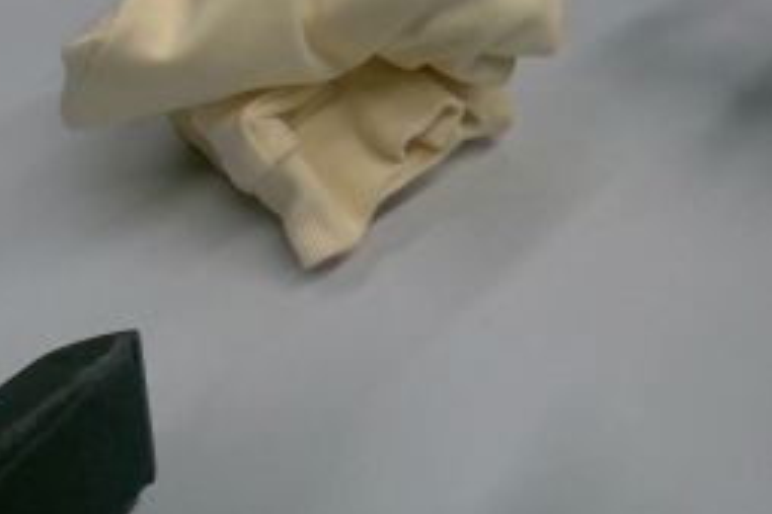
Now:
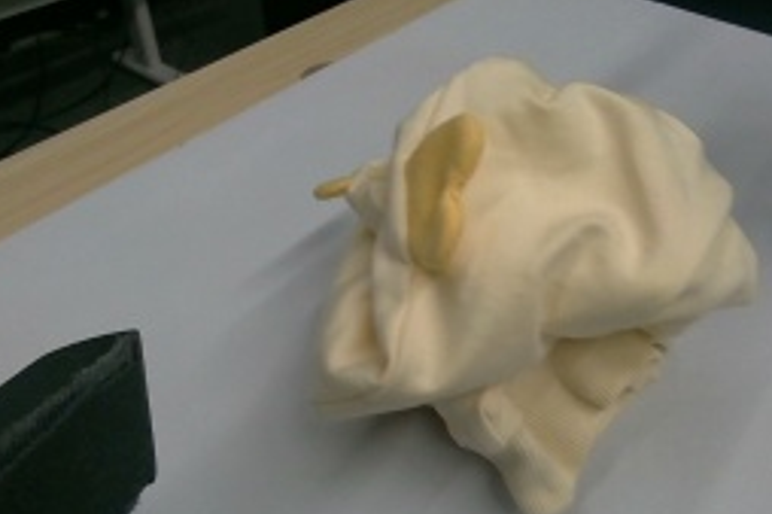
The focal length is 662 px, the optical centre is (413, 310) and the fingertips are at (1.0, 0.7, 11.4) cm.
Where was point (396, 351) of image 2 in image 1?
[127, 11]
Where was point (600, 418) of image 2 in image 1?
[395, 170]
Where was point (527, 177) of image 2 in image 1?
out of view
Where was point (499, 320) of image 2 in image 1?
out of view
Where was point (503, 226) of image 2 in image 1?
out of view
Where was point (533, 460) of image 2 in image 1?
[305, 190]
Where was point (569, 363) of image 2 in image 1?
[364, 111]
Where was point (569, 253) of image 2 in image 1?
out of view
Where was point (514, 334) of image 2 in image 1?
[267, 10]
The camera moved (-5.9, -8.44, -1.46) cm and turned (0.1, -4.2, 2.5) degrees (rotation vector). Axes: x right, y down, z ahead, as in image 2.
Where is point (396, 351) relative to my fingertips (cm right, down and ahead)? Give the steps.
In image 1: (127, 11)
Lens distortion: small
Corrected for the turn = (127, 11) rotated by (-0.1, 4.2, -2.5) degrees = (171, 32)
Shift in y = 32 - 351 = -319 px
Pixels from centre = 32 - 310 = -278 px
Depth = (focal length * move down - pixels from centre * move ahead) / shift = (662 * (-8.44) - (-278) * (-1.46)) / (-319) = (-5587.28 - 405.88) / (-319) = -5993.16 / (-319) = 18.8 cm
Right of the camera = (x - centre x) * depth / focal length = (396 - 413) * 18.8 / 662 = -0.5 cm
Down from the camera = (y - centre y) * depth / focal length = (351 - 310) * 18.8 / 662 = 1.2 cm
Offset = (right, down, depth) - fingertips = (-0.5, 1.2, 18.8) - (1.0, 0.7, 11.4) = (-1.5, 0.5, 7.4) cm
If I closed now, would that point be between the fingertips? no
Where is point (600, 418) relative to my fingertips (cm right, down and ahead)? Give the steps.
In image 1: (395, 170)
Lens distortion: small
Corrected for the turn = (395, 170) rotated by (-0.1, 4.2, -2.5) degrees = (437, 171)
Shift in y = 171 - 418 = -247 px
Pixels from centre = 171 - 310 = -139 px
Depth = (focal length * move down - pixels from centre * move ahead) / shift = (662 * (-8.44) - (-139) * (-1.46)) / (-247) = (-5587.28 - 202.94) / (-247) = -5790.22 / (-247) = 23.4 cm
Right of the camera = (x - centre x) * depth / focal length = (600 - 413) * 23.4 / 662 = 6.6 cm
Down from the camera = (y - centre y) * depth / focal length = (418 - 310) * 23.4 / 662 = 3.8 cm
Offset = (right, down, depth) - fingertips = (6.6, 3.8, 23.4) - (1.0, 0.7, 11.4) = (5.6, 3.1, 12.0) cm
If I closed now, would that point be between the fingertips? no
